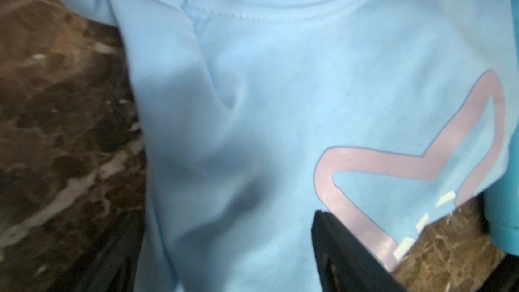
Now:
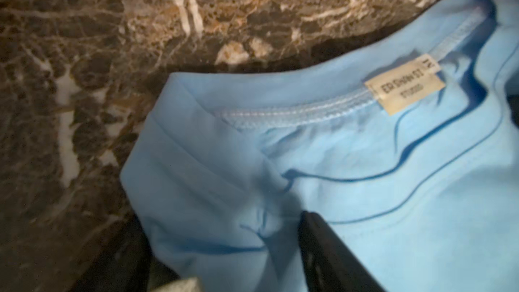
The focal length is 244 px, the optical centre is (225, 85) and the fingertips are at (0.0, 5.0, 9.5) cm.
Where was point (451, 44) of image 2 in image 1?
out of view
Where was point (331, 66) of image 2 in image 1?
out of view
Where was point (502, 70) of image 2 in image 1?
out of view
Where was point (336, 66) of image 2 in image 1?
out of view
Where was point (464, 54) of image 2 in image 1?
out of view
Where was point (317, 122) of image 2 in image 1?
out of view
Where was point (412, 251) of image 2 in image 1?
[328, 52]
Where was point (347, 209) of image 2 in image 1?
out of view
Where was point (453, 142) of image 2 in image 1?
out of view
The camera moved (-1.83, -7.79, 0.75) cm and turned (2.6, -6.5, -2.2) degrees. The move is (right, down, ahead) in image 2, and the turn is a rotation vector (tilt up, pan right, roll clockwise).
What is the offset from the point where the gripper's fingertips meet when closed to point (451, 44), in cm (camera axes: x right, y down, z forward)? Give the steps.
Match in image 1: out of view, so can't triangulate
Estimated depth ≈ 13.0 cm
Right of the camera = (x - centre x) * depth / focal length = (451 - 225) * 13.0 / 244 = 12.0 cm
Down from the camera = (y - centre y) * depth / focal length = (44 - 85) * 13.0 / 244 = -2.2 cm
From the fingertips = (right, down, depth) - fingertips = (12.0, -2.2, 13.0) - (0.0, 5.0, 9.5) = (12.0, -7.2, 3.5) cm
Is that point where the fingertips would close? no
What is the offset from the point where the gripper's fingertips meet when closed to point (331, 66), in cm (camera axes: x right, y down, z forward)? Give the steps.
Match in image 1: out of view, so can't triangulate
Estimated depth ≈ 11.7 cm
Right of the camera = (x - centre x) * depth / focal length = (331 - 225) * 11.7 / 244 = 5.1 cm
Down from the camera = (y - centre y) * depth / focal length = (66 - 85) * 11.7 / 244 = -0.9 cm
From the fingertips = (right, down, depth) - fingertips = (5.1, -0.9, 11.7) - (0.0, 5.0, 9.5) = (5.1, -5.9, 2.2) cm
Is that point where the fingertips would close? no
